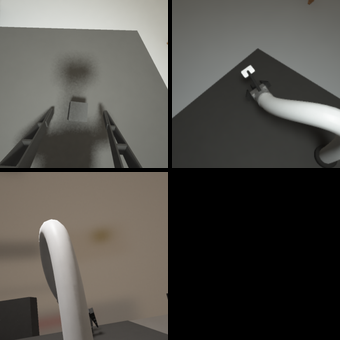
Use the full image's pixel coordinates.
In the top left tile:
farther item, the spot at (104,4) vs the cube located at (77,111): the spot at (104,4)
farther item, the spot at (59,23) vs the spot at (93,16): the spot at (93,16)
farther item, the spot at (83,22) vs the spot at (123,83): the spot at (83,22)
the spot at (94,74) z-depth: 6.9 inches
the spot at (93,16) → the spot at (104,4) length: 17.0 inches
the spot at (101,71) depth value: 7.1 inches
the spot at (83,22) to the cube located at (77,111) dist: 55.3 inches
